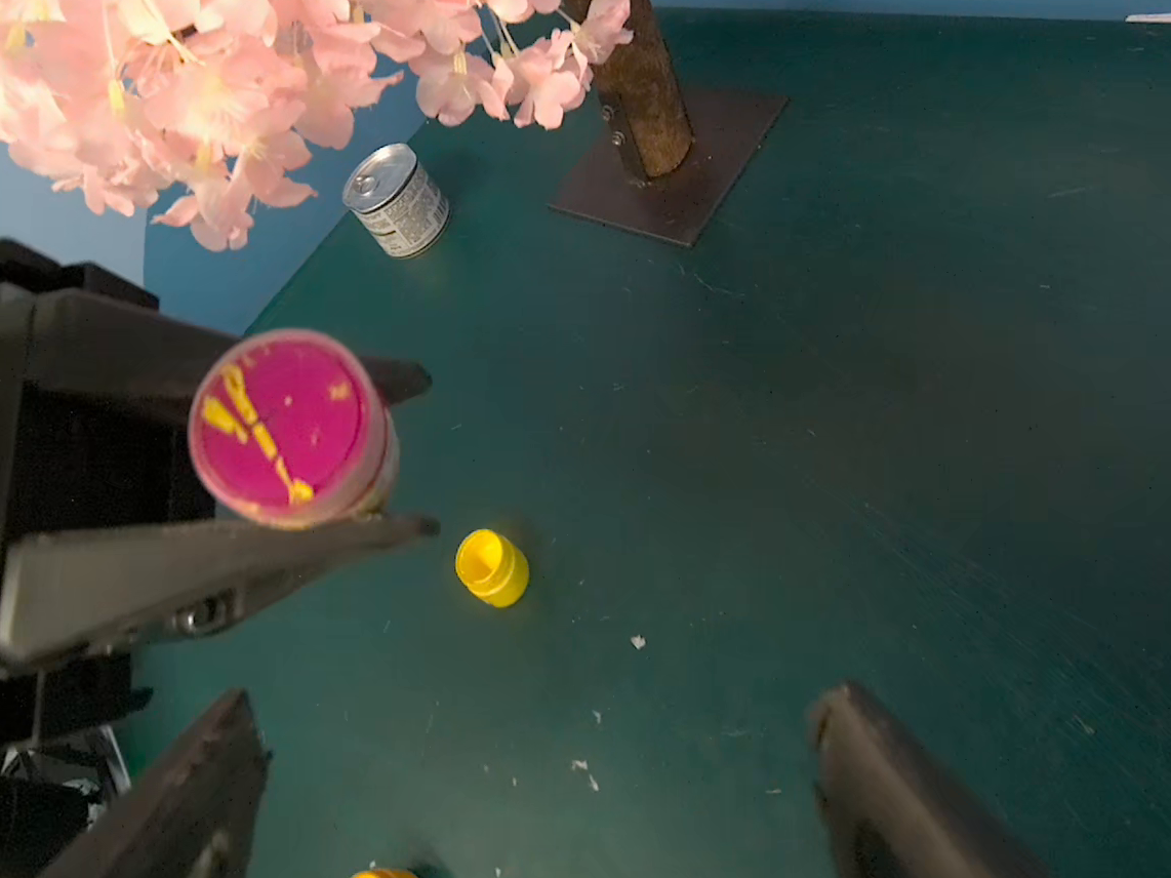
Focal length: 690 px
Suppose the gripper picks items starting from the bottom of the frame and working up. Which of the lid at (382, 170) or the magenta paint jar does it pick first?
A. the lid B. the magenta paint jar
B
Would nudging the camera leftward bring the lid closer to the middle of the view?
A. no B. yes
B
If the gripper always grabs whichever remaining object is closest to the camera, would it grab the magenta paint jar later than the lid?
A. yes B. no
B
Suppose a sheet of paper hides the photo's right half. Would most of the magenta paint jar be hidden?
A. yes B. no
B
